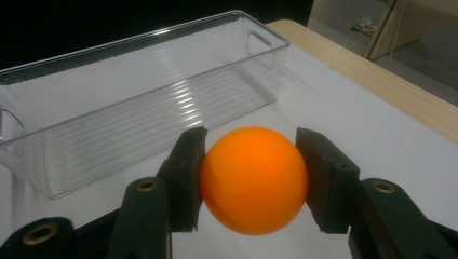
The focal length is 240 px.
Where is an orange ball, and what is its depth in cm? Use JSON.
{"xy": [253, 173], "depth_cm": 6.6}
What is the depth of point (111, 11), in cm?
88.1
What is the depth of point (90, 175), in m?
0.211
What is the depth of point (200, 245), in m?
0.176
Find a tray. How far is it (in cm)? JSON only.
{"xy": [142, 99], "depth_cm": 18.1}
